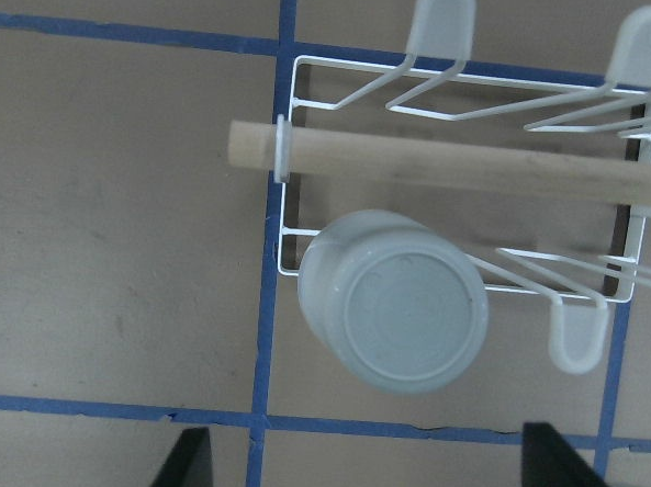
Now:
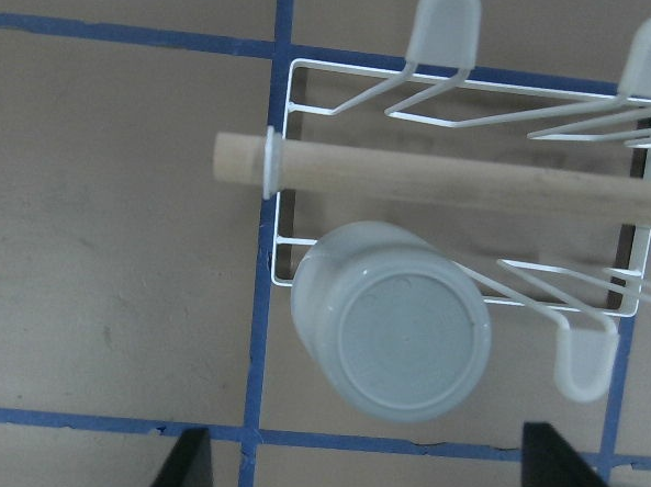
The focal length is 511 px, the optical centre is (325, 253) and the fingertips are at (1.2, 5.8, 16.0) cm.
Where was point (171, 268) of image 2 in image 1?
[181, 259]
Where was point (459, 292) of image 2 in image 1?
[458, 270]
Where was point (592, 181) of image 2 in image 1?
[580, 163]
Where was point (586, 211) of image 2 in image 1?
[576, 192]
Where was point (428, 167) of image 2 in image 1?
[428, 151]
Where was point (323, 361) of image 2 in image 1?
[331, 339]
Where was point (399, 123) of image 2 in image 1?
[399, 116]
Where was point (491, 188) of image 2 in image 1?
[486, 169]
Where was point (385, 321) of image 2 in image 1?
[388, 298]
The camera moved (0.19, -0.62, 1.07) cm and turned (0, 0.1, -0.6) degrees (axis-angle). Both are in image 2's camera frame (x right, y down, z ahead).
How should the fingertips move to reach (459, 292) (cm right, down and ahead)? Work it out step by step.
Match in image 1: (458, 270)
Lens distortion: small
With the camera's turn undone = (458, 270) rotated by (0, -0.1, 0.6) degrees = (457, 271)
Disparity in y = 271 - 292 = -21 px
Pixels from centre = 271 - 253 = 18 px
Depth = (focal length * move down - pixels from centre * move ahead) / disparity = (511 * (-0.62) - 18 * 1.07) / (-21) = (-316.82 - 19.26) / (-21) = -336.08 / (-21) = 16.0 cm
Right of the camera = (x - centre x) * depth / focal length = (459 - 325) * 16.0 / 511 = 4.2 cm
Down from the camera = (y - centre y) * depth / focal length = (292 - 253) * 16.0 / 511 = 1.2 cm
From the fingertips = (right, down, depth) - fingertips = (4.2, 1.2, 16.0) - (1.2, 5.8, 16.0) = (3.0, -4.6, 0.0) cm
Between the fingers? no
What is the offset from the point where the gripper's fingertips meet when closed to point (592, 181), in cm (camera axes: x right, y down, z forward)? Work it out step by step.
Match in image 1: (580, 163)
Lens distortion: small
With the camera's turn undone = (580, 163) rotated by (0, -0.1, 0.6) degrees = (580, 166)
Disparity in y = 166 - 181 = -15 px
Pixels from centre = 166 - 253 = -87 px
Depth = (focal length * move down - pixels from centre * move ahead) / disparity = (511 * (-0.62) - (-87) * 1.07) / (-15) = (-316.82 - (-93.09)) / (-15) = -223.73 / (-15) = 14.9 cm
Right of the camera = (x - centre x) * depth / focal length = (592 - 325) * 14.9 / 511 = 7.8 cm
Down from the camera = (y - centre y) * depth / focal length = (181 - 253) * 14.9 / 511 = -2.1 cm
From the fingertips = (right, down, depth) - fingertips = (7.8, -2.1, 14.9) - (1.2, 5.8, 16.0) = (6.6, -7.9, -1.1) cm
Between the fingers? no
